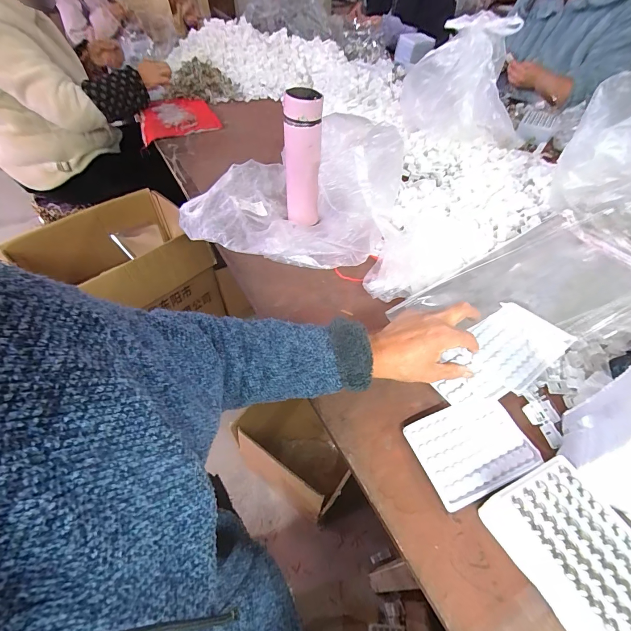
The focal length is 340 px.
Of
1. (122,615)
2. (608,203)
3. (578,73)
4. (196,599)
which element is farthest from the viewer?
(578,73)

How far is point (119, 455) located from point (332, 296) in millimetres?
427

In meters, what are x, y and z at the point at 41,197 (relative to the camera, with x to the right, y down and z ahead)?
(-0.933, -0.404, 1.150)

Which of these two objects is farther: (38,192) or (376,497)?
(38,192)

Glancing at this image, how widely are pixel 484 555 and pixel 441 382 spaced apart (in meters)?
0.184

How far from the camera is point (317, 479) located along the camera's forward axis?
1.017 meters

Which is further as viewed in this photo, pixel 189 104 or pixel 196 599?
pixel 189 104

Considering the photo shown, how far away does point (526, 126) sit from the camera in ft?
3.073

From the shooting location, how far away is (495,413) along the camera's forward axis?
40.9 cm

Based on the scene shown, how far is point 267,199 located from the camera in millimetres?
692

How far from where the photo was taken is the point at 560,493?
321mm

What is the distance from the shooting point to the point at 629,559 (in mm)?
289

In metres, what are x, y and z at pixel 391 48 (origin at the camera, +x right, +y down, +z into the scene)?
(0.313, -1.100, 1.389)

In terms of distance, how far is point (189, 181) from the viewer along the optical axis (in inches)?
32.07

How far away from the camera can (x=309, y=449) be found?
1059 mm

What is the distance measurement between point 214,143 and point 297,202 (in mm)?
493

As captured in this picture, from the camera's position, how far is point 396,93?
1086 millimetres

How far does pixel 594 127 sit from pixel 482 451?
55.1cm

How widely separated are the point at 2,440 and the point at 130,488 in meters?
0.066

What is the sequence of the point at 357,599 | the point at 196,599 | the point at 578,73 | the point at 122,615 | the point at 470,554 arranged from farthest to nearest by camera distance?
the point at 578,73 → the point at 357,599 → the point at 470,554 → the point at 196,599 → the point at 122,615

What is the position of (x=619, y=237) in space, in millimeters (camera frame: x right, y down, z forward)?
(449, -115, 498)

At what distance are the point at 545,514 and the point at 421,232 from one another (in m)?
0.465

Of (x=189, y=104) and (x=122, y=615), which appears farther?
(x=189, y=104)
